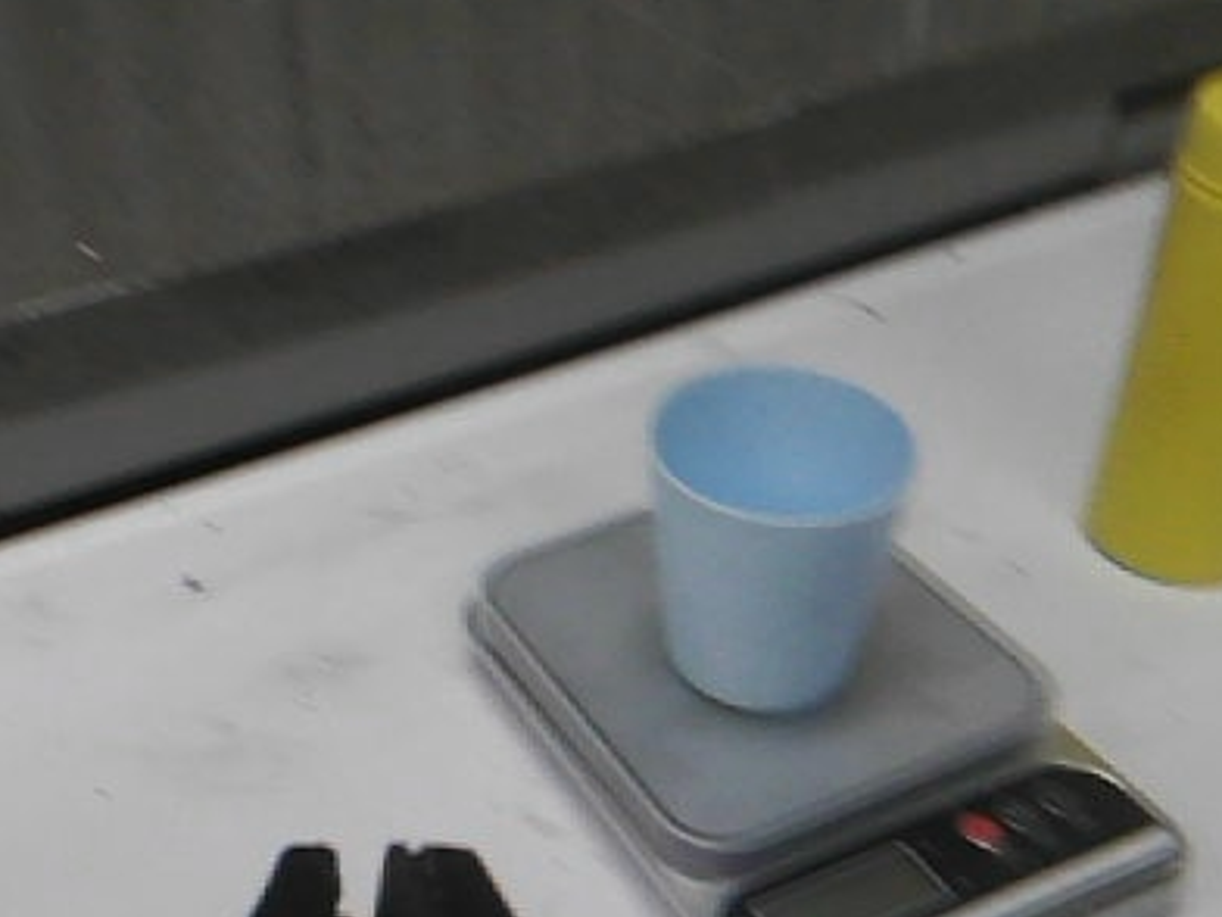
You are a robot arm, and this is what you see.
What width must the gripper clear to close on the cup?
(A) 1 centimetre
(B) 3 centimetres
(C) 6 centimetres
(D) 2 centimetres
C
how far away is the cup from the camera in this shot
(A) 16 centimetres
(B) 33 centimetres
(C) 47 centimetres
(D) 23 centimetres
C
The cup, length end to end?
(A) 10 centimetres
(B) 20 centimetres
A
